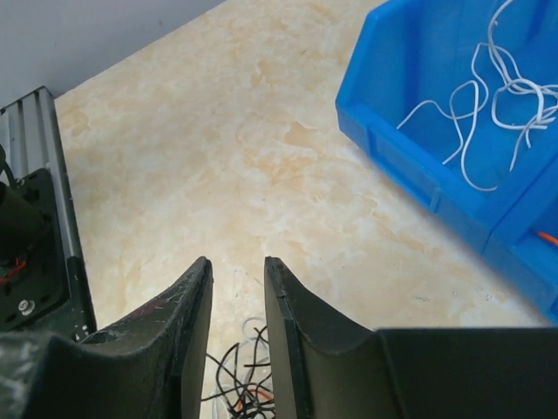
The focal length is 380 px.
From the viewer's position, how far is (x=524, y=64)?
1.145 ft

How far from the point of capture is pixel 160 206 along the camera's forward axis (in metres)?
0.37

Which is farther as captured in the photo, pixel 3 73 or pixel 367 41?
pixel 3 73

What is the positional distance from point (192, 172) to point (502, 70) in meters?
0.30

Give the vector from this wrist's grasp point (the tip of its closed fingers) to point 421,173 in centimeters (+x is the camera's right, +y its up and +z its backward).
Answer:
(10.8, 4.5, -10.6)

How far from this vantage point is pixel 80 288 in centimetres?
33.3

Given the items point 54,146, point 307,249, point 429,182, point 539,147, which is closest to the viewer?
point 539,147

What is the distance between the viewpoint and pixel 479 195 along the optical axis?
22.9 cm

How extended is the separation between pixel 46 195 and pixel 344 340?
434 mm

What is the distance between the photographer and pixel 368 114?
0.947 ft

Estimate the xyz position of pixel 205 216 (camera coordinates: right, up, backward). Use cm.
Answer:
(-6.9, -0.7, -34.6)

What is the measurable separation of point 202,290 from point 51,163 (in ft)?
1.44

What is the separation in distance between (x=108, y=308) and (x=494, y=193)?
0.30 metres

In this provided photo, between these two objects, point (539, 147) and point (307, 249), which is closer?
point (539, 147)

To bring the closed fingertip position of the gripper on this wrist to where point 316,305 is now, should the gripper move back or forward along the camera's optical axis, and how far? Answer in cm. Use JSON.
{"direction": "back", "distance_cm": 5.2}

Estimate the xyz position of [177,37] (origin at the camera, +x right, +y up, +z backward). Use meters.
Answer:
(-0.151, 0.256, -0.549)

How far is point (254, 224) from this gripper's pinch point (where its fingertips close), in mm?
180

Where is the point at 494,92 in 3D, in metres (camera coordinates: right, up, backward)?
(0.185, 0.101, -0.338)

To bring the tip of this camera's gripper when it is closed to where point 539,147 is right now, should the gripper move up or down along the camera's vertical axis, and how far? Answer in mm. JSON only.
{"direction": "up", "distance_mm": 51}

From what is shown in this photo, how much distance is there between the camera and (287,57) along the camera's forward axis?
0.45m

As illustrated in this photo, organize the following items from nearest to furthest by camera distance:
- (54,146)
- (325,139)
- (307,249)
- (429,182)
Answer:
(429,182), (307,249), (325,139), (54,146)

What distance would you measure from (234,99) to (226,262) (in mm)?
208

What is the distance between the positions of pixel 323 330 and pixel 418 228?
0.763ft

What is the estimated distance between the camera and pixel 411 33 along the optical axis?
0.28 meters

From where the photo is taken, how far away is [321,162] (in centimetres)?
34.8

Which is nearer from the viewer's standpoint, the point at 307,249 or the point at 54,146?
the point at 307,249

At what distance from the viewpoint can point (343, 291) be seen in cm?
27.7
